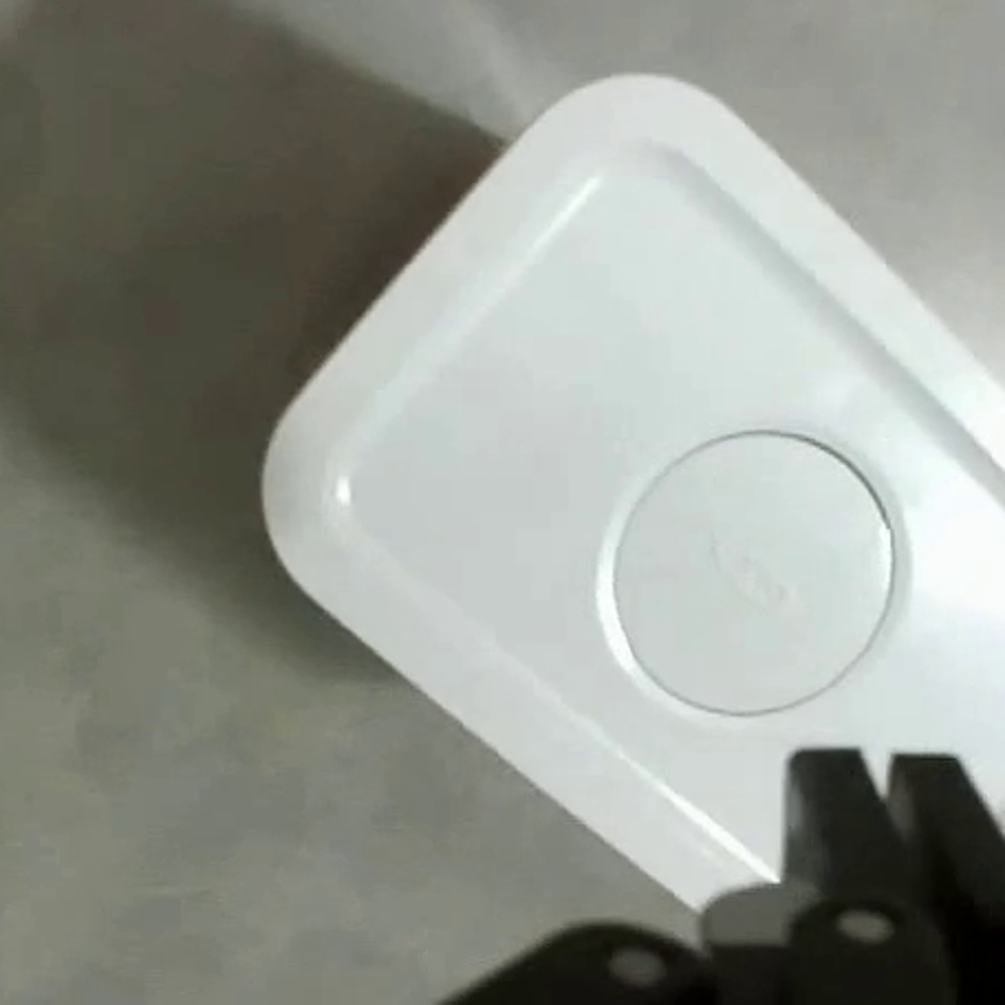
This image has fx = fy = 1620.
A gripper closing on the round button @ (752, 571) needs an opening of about 49 millimeters.
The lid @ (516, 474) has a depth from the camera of 269 millimeters.
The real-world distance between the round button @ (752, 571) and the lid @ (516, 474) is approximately 44 millimeters.
